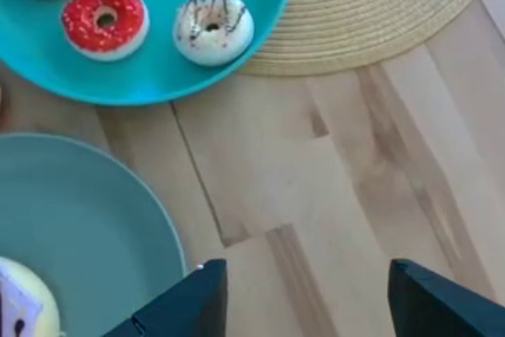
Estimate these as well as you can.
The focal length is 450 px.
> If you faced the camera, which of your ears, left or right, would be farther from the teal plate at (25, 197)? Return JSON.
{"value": "left"}
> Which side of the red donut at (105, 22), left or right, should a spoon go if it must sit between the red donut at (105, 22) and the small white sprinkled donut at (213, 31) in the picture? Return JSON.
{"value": "right"}
